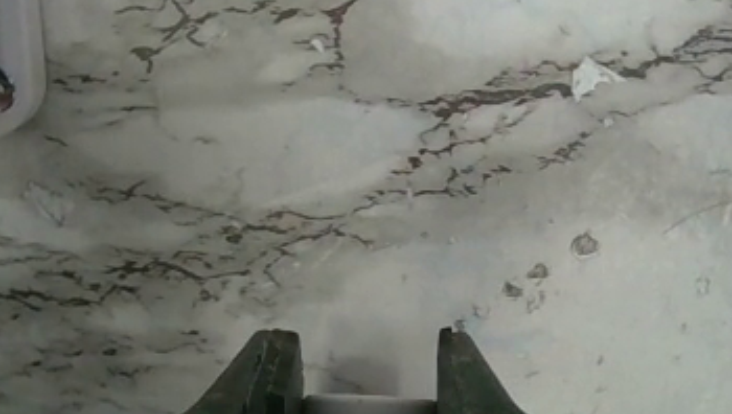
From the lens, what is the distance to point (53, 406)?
22.8 cm

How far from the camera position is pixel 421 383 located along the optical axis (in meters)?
0.216

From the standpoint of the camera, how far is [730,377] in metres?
0.208

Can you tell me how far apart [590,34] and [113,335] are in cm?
13.0

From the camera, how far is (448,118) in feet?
0.633

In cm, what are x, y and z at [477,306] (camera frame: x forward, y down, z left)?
(20.8, 2.3, -2.6)

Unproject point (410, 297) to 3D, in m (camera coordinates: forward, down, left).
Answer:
(0.208, 0.021, -0.011)

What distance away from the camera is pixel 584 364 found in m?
0.210

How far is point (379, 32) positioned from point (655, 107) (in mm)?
60

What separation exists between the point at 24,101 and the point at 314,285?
7.4cm

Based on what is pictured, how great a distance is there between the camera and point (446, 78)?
0.190 meters

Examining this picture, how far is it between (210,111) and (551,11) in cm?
7.5

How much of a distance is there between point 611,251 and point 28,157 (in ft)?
0.432

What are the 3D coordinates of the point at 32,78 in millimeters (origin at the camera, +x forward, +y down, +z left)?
(191, -27, 69)

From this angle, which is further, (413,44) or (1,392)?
(1,392)

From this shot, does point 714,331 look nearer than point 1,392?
Yes

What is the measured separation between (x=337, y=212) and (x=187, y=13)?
0.053 m

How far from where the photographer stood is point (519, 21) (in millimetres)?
184

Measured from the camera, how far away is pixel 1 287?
21.8 cm

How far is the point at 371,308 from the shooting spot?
0.210 m
